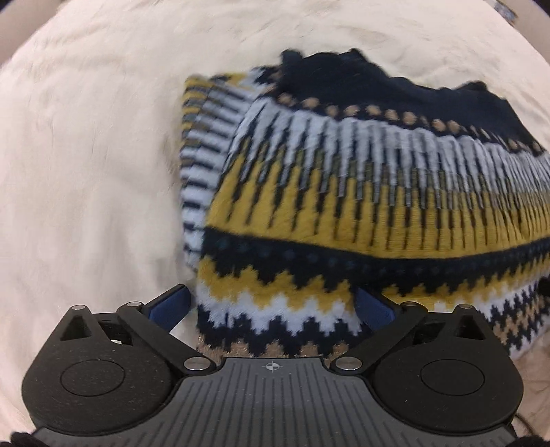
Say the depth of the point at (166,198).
About 15.4 centimeters
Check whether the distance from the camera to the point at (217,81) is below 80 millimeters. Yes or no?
No
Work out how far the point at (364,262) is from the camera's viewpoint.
About 13.3 centimeters
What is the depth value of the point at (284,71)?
About 16.7 centimeters
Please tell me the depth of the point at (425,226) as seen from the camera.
About 13.5 centimeters
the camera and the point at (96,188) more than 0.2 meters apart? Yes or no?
No
